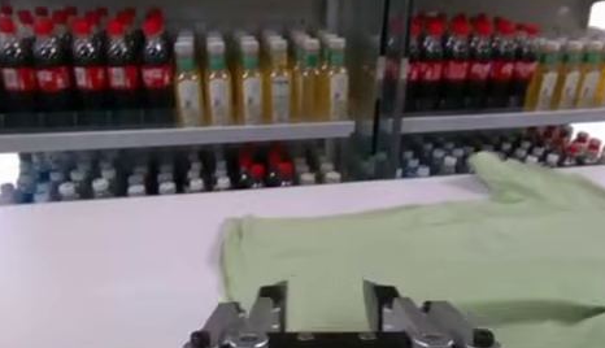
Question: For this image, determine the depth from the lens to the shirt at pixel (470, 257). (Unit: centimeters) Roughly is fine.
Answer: about 42 centimeters

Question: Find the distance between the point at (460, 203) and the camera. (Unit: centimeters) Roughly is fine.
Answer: about 52 centimeters

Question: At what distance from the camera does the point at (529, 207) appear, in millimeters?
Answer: about 521 millimeters

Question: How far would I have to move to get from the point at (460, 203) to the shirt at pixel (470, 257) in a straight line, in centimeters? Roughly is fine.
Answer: about 11 centimeters

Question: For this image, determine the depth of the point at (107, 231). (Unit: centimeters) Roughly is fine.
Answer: about 44 centimeters

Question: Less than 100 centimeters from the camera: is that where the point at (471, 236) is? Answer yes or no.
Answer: yes

